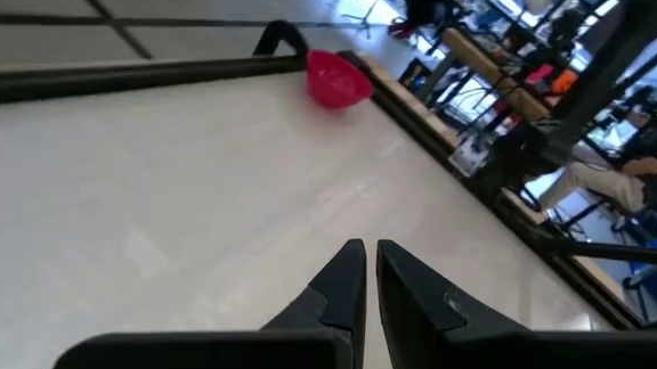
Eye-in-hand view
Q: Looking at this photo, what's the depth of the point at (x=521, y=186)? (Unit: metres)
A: 0.635m.
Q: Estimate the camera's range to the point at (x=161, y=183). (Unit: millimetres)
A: 338mm.
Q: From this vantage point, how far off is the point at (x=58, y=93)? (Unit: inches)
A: 13.4in.
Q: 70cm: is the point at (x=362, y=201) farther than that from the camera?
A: No.
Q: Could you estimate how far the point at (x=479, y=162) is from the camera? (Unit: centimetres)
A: 68.6cm.
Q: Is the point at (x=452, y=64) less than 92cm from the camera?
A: No.
